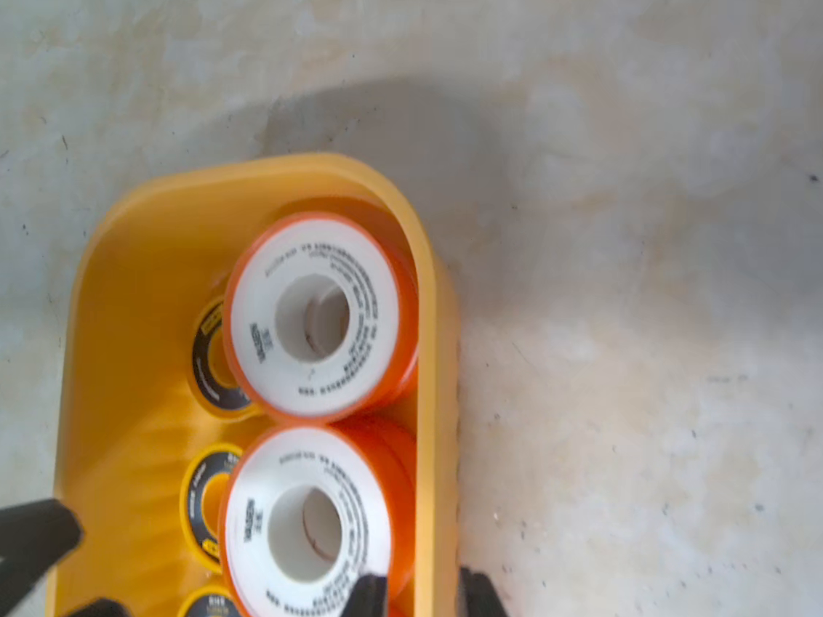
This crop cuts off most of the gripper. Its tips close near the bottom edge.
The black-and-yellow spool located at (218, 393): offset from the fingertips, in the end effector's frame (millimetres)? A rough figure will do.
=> It's 88 millimeters left, 42 millimeters down and 129 millimeters forward in the gripper's frame.
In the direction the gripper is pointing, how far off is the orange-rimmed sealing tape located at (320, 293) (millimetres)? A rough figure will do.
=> About 113 millimeters, forward only.
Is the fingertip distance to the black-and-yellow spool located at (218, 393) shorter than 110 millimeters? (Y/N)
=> N.
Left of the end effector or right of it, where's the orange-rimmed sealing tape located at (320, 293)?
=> left
